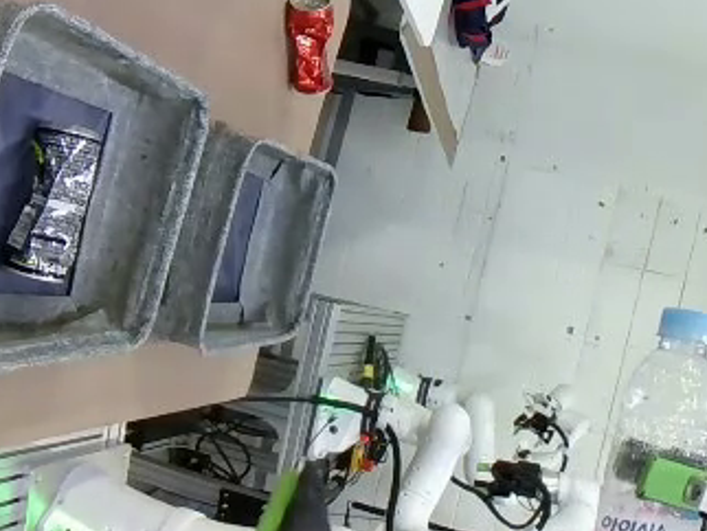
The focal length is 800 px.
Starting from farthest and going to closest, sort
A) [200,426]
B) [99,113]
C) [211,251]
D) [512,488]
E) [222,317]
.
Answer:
[200,426] > [512,488] > [222,317] > [211,251] > [99,113]

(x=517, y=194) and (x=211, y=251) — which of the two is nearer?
(x=211, y=251)

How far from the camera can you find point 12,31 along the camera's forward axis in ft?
1.32

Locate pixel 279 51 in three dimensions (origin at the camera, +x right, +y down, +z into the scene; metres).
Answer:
(-0.096, -0.262, 0.964)

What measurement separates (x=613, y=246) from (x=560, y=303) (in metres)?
0.37

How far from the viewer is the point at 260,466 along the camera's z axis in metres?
2.46

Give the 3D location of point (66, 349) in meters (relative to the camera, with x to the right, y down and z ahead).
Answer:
(-0.212, 0.060, 0.560)

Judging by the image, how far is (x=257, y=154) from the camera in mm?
939

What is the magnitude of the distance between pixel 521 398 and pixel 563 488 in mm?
1715

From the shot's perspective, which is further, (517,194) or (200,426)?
(517,194)

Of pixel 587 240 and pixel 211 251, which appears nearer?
pixel 211 251

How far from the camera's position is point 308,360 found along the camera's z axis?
200.4cm

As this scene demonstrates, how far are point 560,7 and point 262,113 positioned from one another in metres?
2.75

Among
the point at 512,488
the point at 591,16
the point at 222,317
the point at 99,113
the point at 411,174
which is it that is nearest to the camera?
the point at 99,113

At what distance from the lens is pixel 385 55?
3436 millimetres

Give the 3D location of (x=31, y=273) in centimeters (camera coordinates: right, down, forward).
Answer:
(-23.4, 0.5, 54.7)

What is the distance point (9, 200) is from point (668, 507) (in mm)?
488

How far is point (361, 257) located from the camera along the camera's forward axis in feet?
12.87

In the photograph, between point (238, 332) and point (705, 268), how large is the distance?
3.13 metres

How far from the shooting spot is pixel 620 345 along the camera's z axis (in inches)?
141.12

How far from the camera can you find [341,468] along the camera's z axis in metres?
2.30

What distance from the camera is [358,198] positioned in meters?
3.94

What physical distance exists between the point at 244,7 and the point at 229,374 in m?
0.47
